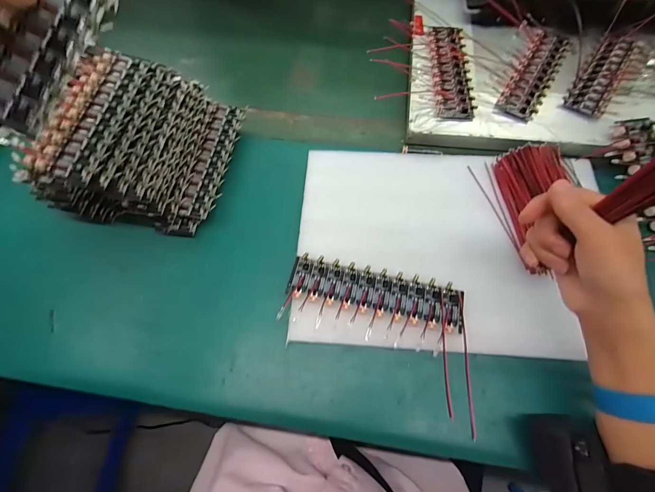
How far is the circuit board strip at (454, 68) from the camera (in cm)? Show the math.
Edges: (444, 27), (458, 120)
Actual size ≈ 11.9 cm
Size in the image = sqrt((458 - 444)^2 + (120 - 27)^2) = 94 px
Focal length ≈ 330 px
Distance from the camera = focal length * actual size / size in the image = 330 * 11.9 / 94 = 41.8 cm
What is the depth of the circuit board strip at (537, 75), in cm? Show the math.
Edges: (556, 33), (511, 117)
Actual size ≈ 11.8 cm
Size in the image = sqrt((556 - 511)^2 + (117 - 33)^2) = 95 px
Distance from the camera = focal length * actual size / size in the image = 330 * 11.8 / 95 = 41.0 cm
